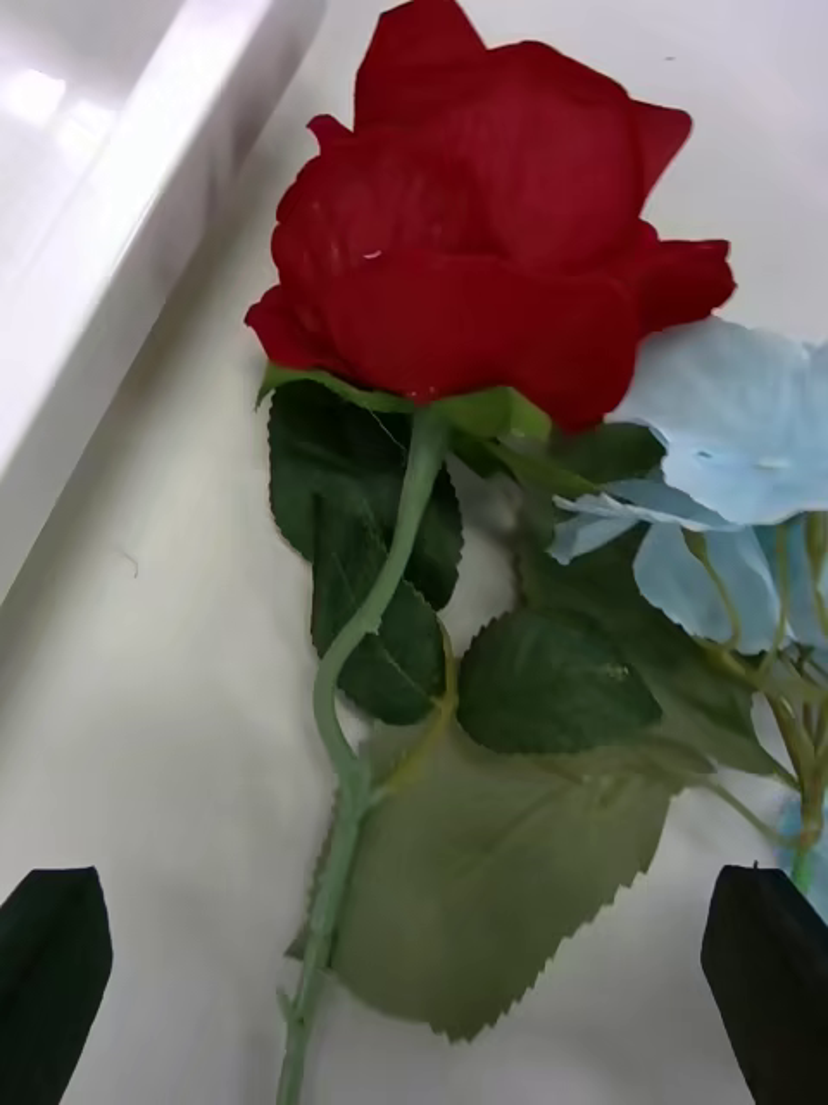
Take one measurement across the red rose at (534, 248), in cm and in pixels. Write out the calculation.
True size: about 7.6 cm
Opposite edges: (312, 160), (703, 315)
Size in pixels = sqrt((703 - 312)^2 + (315 - 160)^2) = 421 px
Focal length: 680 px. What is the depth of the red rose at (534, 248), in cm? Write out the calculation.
Distance = focal length * true size / size in pixels = 680 * 7.6 / 421 = 12.3 cm
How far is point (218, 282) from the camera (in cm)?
15.3
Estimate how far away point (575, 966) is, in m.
0.181
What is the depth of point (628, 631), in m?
0.174
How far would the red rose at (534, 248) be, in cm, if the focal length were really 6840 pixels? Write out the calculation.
Distance = focal length * true size / size in pixels = 6840 * 7.6 / 421 = 123.5 cm
